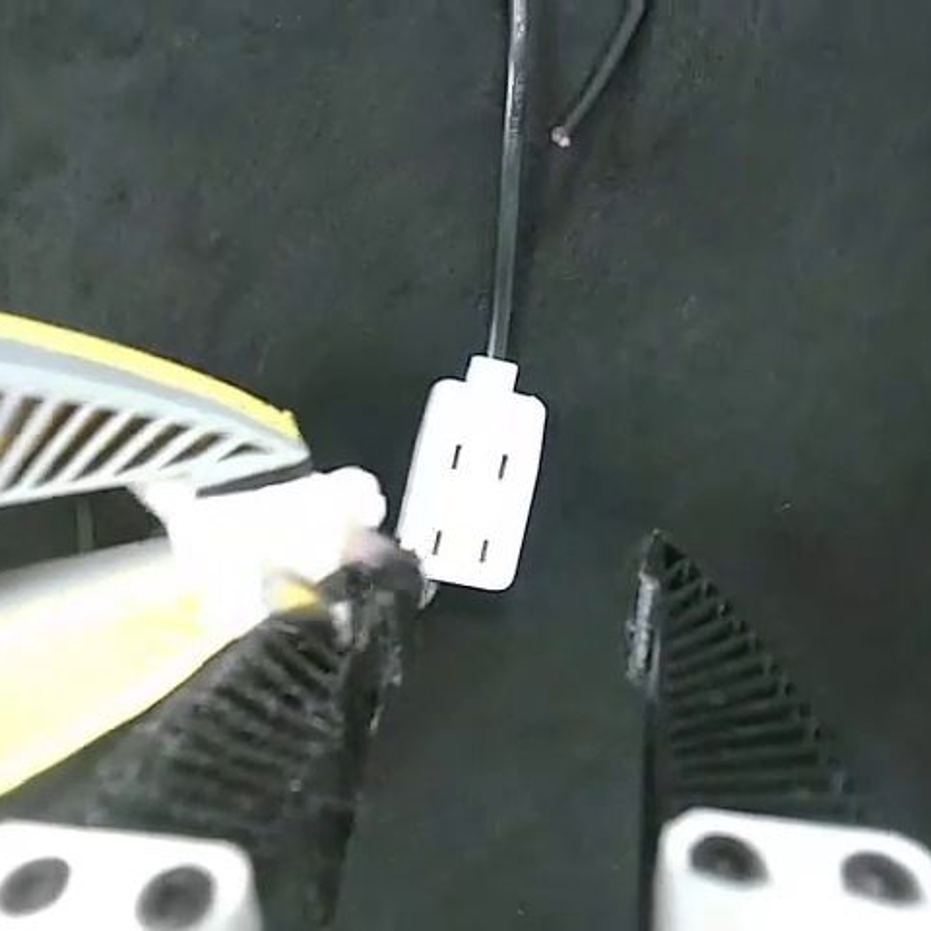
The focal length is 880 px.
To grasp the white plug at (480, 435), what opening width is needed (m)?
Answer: Around 0.030 m across.
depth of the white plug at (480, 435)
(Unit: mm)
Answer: It's 215 mm away.
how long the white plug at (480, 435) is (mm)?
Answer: Best guess, 57 mm.
